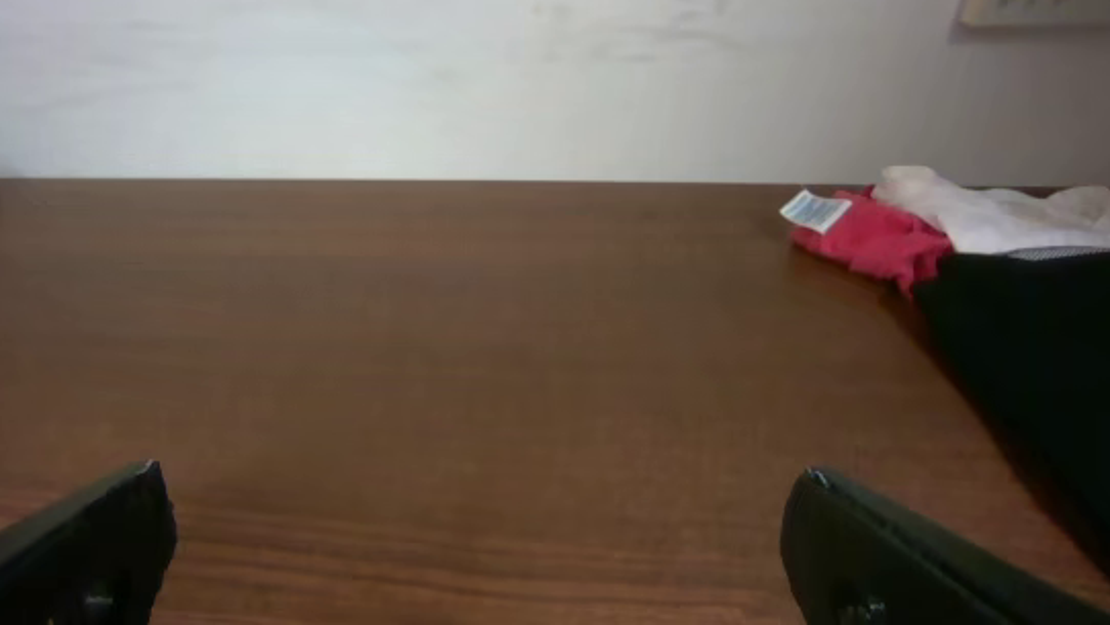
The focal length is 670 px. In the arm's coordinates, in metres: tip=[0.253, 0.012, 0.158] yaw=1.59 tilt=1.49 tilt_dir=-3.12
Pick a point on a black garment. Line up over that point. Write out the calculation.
Black garment: pixel (1031, 318)
Going straight down, the gripper lands: below the picture
Offset right in the picture ≈ 0.314 m
Offset up in the picture ≈ 0.252 m
Picture right, in the arm's axes = (cos(yaw), sin(yaw)) = (cos(1.59), sin(1.59)) = (-0.019, 1.000)
Picture up, in the arm's axes = (-sin(yaw), cos(yaw)) = (-1.000, -0.019)
Move = offset right · picture right + offset up · picture up = 0.314 · (-0.019, 1.000) + 0.252 · (-1.000, -0.019) = (-0.258, 0.309) m
Goal = tip + move = (0.253, 0.012) + (-0.258, 0.309) = (-0.005, 0.321) m
Length of the move = √((-0.258)² + 0.309²) = 0.403 m
Already lined up (within 0.02 m)? 0.403 ≥ 0.02, so no
